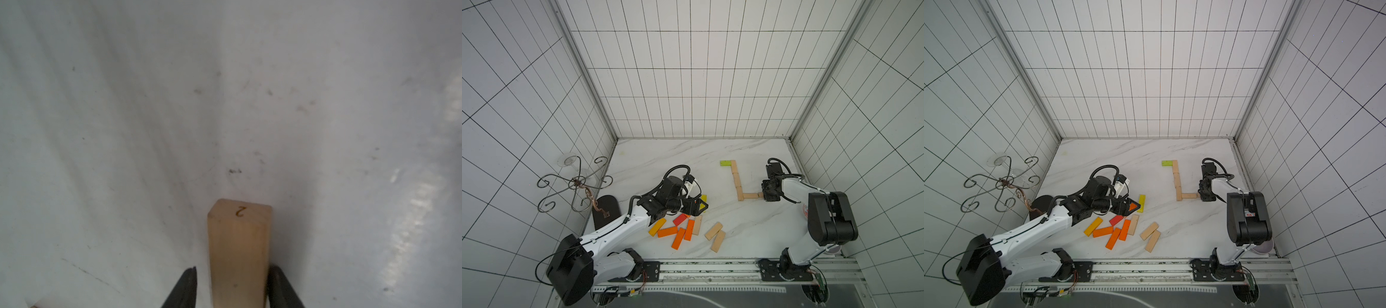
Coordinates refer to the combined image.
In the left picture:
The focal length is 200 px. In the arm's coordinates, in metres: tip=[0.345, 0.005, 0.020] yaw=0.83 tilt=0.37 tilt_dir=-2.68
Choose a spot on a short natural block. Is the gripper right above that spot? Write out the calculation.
Short natural block: pixel (239, 264)
Spot straight below the gripper: (233, 278)
Offset right in the picture ≈ 0.006 m
Offset up in the picture ≈ 0.017 m
Picture right, in the arm's axes = (cos(yaw), sin(yaw)) = (cos(0.83), sin(0.83)) = (0.675, 0.738)
Picture up, in the arm's axes = (-sin(yaw), cos(yaw)) = (-0.738, 0.675)
Move = offset right × picture right + offset up × picture up = 0.006 × (0.675, 0.738) + 0.017 × (-0.738, 0.675) = (-0.008, 0.016) m
Target = tip + move = (0.345, 0.005) + (-0.008, 0.016) = (0.337, 0.021) m
Length of the move = √((-0.008)² + 0.016²) = 0.018 m
Lined up (within 0.02 m)? 0.018 < 0.02, so yes
